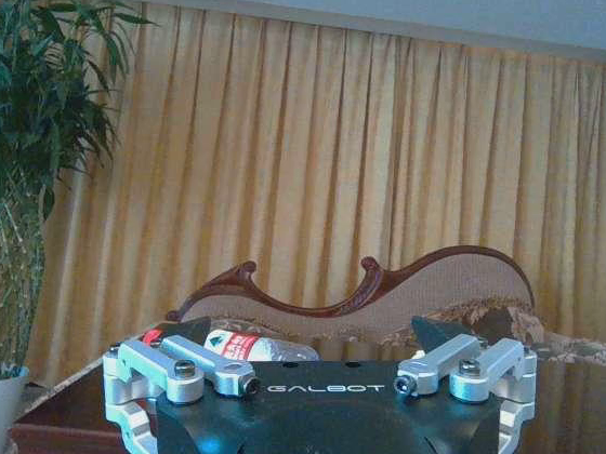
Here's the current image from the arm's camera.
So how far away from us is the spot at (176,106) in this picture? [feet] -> About 8.2 ft from the camera.
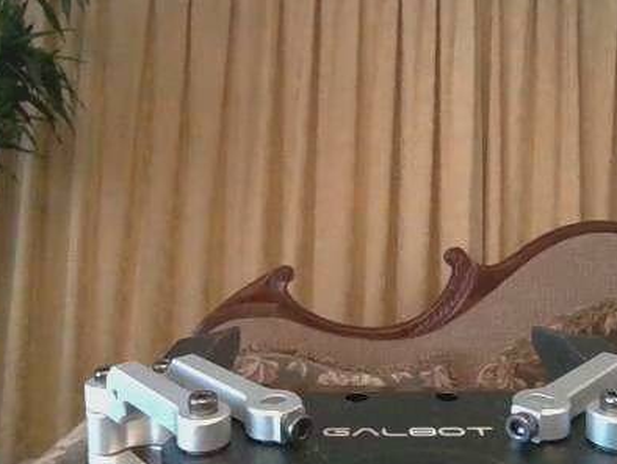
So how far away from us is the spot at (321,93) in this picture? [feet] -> About 8.3 ft from the camera.
